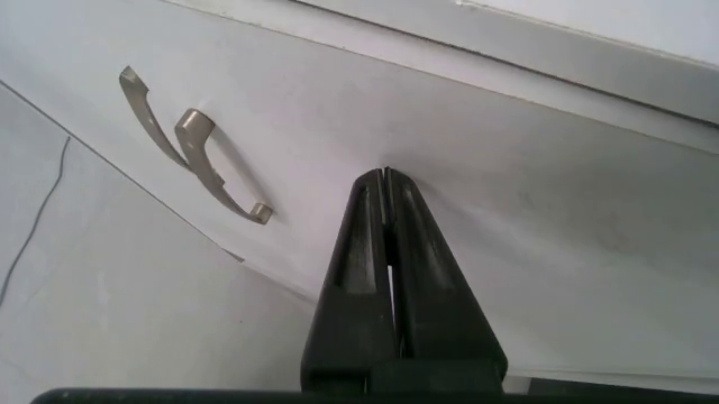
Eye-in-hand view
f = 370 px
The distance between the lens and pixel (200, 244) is 89.2 centimetres.
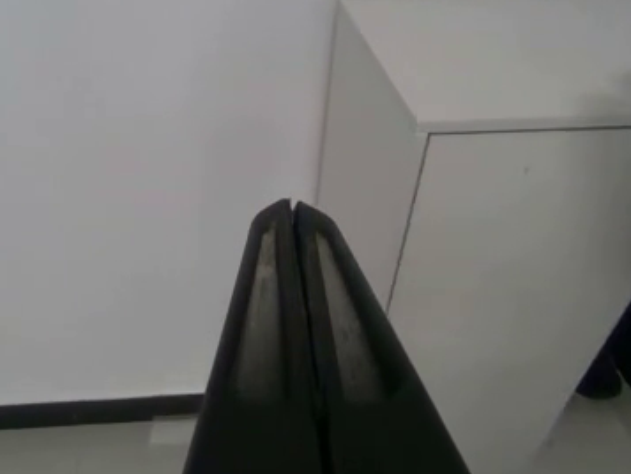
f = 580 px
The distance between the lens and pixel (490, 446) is 72.6 centimetres.
